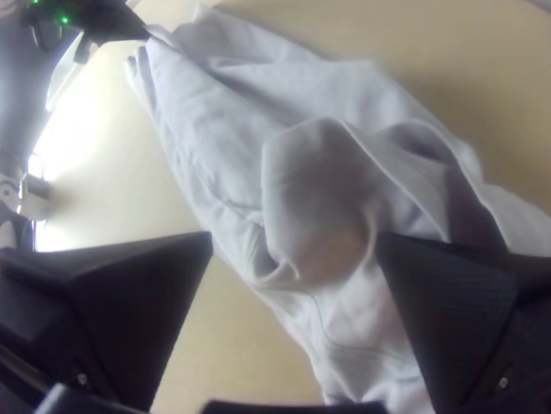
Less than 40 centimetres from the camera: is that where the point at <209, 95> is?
Yes
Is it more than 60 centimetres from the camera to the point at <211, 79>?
No
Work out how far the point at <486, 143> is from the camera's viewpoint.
It's 16.7 centimetres away.
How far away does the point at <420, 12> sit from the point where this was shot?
Approximately 20.8 centimetres.
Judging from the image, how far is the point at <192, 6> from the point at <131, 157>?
27.1 centimetres
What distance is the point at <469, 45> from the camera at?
It's roughly 18.3 centimetres from the lens.
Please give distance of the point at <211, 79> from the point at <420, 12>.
Around 21.8 centimetres, point to point.
